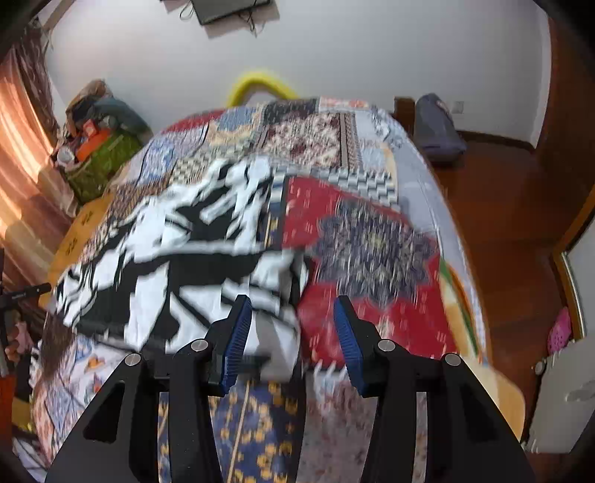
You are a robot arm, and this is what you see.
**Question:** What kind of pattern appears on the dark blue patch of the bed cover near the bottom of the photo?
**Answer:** A yellow floral-like pattern

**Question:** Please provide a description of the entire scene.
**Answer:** A bed with a multicoloured patchwork cover occupies the middle of a room, and a crumpled black and white cloth lies on top of it. Curtains and a pile of assorted items are on the left, while a dark reddish-brown floor is visible on the right. Two black gripper fingers with blue inner surfaces extend into the foreground.

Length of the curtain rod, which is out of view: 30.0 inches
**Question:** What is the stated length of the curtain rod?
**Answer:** 30.0 inches

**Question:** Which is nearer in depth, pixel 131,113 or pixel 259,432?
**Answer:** pixel 259,432

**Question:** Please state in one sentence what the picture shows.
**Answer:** The picture shows a bedroom viewed from behind a pair of gripper fingers, with a black and white cloth lying on a bed that has a patchwork cover.

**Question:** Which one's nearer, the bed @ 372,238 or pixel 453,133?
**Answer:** bed @ 372,238

